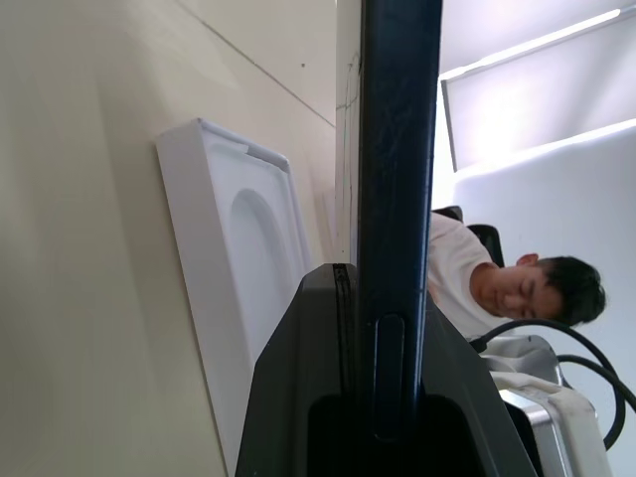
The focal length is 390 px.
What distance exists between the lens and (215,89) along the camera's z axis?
0.733ft

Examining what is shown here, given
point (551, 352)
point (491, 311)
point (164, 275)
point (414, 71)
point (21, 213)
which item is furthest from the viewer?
point (491, 311)

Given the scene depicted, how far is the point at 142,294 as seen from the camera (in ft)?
0.467

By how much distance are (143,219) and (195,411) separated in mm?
79

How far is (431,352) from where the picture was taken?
6.6 centimetres

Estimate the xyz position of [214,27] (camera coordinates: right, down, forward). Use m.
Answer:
(-0.065, -0.134, 0.241)

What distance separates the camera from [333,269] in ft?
0.295

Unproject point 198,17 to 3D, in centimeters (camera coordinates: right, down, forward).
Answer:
(-7.0, -13.1, 22.6)

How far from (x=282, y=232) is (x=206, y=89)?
97 millimetres

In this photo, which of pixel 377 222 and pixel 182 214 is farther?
pixel 182 214

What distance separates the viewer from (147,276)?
147mm

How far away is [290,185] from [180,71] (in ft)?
0.367

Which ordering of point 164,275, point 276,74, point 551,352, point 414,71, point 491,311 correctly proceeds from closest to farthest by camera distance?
1. point 414,71
2. point 164,275
3. point 551,352
4. point 276,74
5. point 491,311

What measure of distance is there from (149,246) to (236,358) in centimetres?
5.8

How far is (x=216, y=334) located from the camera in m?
0.165

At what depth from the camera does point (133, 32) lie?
0.548 feet

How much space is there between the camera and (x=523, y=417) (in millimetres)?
142

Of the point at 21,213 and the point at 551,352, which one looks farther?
the point at 551,352

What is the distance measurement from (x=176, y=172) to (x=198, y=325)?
67 millimetres

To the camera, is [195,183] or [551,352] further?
[551,352]

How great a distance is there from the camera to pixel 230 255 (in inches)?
6.66

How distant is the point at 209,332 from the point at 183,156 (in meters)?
0.077

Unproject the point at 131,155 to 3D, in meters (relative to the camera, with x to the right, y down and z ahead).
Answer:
(-0.073, -0.034, 0.153)
